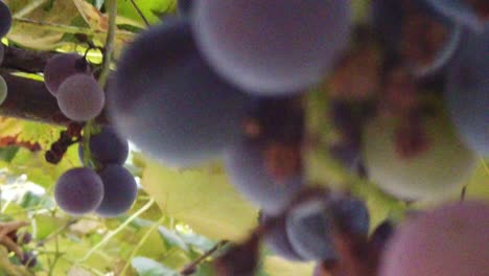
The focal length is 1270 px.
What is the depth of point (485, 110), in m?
0.189
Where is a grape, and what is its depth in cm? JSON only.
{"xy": [173, 98], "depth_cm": 19.1}
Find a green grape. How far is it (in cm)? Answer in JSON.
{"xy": [420, 165], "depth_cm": 19.0}
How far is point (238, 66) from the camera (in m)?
0.181
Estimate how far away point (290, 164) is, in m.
0.184
